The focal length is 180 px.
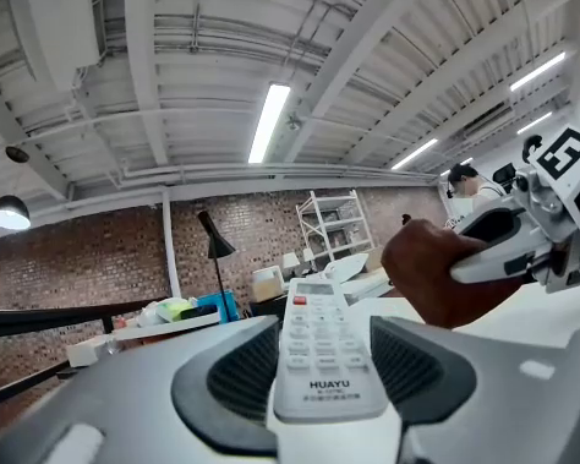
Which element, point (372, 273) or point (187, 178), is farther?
point (187, 178)

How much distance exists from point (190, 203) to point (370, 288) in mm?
2918

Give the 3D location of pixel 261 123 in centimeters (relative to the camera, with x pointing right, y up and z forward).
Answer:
(-31.4, 109.1, 171.2)

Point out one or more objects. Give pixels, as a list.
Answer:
- remote control [321, 347]

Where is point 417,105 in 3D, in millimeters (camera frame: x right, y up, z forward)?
(2008, 2076, 2198)

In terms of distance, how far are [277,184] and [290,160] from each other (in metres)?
0.57

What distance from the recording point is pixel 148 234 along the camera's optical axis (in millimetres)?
2476

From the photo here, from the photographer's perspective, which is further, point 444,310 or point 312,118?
point 312,118

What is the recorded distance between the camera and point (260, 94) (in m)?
1.98

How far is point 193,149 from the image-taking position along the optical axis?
2.60 metres

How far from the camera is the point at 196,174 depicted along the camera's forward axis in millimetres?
2594

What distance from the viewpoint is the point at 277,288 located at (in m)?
0.75

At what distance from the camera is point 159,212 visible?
261.3 cm

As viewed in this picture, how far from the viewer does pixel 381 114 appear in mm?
2636

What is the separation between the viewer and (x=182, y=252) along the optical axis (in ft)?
8.46

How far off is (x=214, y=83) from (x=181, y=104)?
476mm

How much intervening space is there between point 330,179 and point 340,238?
135.8 centimetres

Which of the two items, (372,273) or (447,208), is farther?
(447,208)
